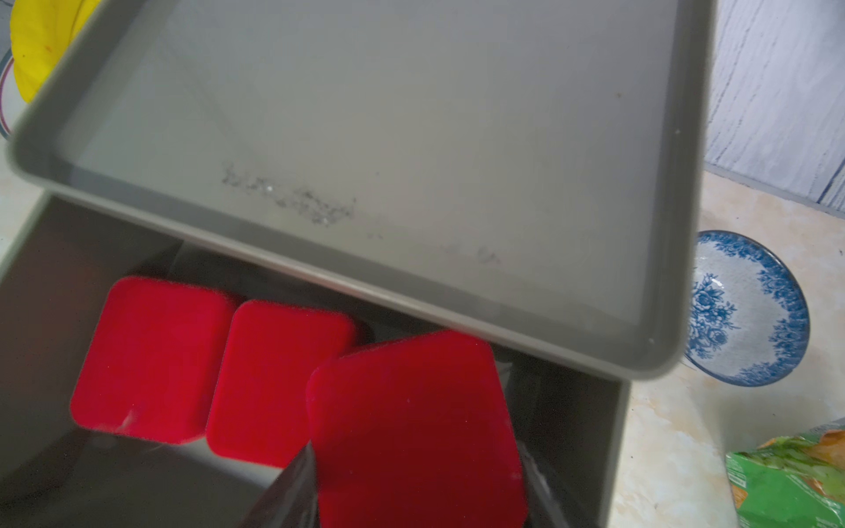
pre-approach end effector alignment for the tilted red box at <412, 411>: Left 2mm, then up 24mm
